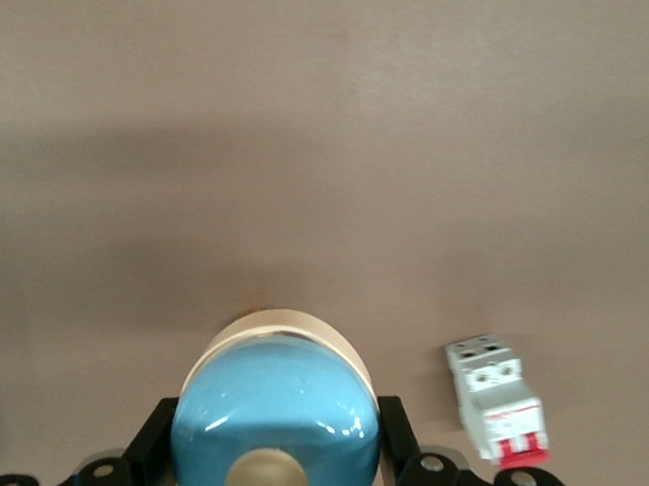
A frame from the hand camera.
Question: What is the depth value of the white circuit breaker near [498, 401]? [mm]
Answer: About 311 millimeters.

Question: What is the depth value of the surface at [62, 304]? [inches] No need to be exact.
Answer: About 13 inches.

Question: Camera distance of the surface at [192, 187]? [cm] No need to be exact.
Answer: About 31 centimeters.

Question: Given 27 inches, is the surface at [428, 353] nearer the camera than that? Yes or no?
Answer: Yes.

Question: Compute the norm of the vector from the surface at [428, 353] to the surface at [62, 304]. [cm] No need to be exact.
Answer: About 27 centimeters.

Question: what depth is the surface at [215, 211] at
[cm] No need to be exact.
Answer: About 32 centimeters.

